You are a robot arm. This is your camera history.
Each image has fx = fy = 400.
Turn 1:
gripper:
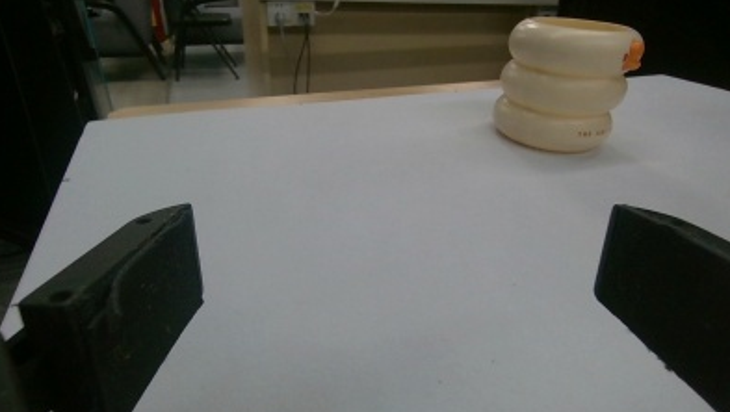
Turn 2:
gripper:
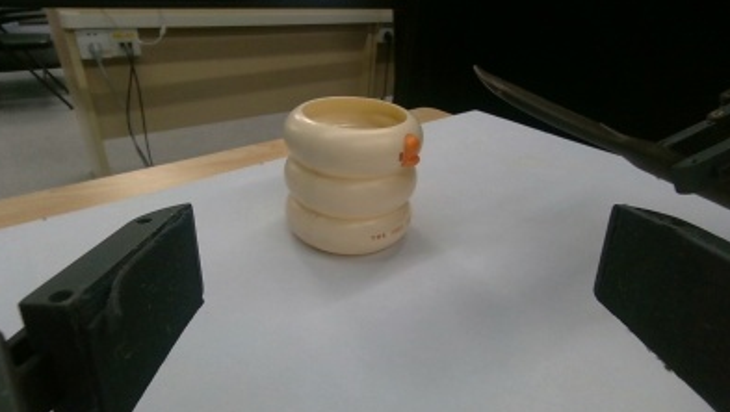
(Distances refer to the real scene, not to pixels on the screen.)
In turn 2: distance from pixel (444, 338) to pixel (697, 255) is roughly 187 mm
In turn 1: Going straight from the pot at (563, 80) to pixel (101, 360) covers 358 mm.
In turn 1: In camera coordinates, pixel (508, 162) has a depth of 340 mm.
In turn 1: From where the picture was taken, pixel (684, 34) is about 1219 mm away.
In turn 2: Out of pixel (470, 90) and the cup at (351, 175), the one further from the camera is pixel (470, 90).
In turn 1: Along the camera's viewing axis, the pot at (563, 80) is 328 mm out.
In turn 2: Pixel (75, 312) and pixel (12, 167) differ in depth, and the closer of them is pixel (75, 312).
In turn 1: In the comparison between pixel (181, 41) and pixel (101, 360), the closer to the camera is pixel (101, 360).
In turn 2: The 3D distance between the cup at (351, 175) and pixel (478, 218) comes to 156 mm.
